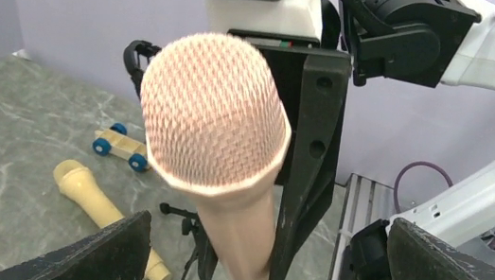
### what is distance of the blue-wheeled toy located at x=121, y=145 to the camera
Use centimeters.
69 centimeters.

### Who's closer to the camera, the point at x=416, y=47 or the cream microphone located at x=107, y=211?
The point at x=416, y=47.

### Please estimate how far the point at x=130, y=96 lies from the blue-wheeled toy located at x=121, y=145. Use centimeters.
20 centimeters.

